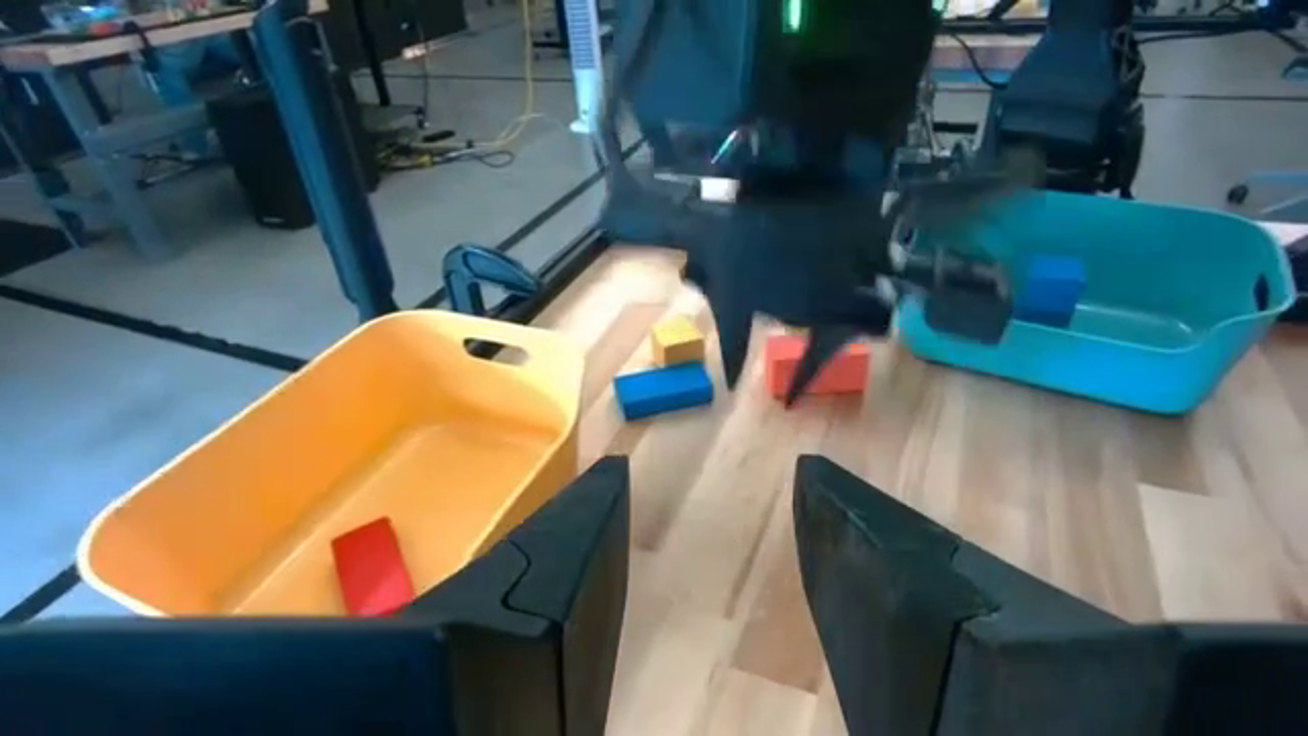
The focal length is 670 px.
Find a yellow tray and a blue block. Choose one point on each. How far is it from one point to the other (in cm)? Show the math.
Yellow tray: at (415, 432), depth ≈ 40.9 cm
Blue block: at (665, 389), depth ≈ 42.1 cm
Offset in the image plane ≈ 15.6 cm
Depth offset = 42.1 - 40.9 = 1.2 cm
Straight-line distance = √(offset in the image plane² + depth offset²) = √(15.6² + 1.2²) = 15.6 cm
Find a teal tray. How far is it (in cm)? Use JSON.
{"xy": [1188, 297], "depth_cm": 43.8}
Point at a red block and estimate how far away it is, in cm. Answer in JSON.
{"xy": [370, 569], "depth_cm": 31.5}
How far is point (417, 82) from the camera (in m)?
4.82
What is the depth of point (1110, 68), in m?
0.41
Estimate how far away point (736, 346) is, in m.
0.34
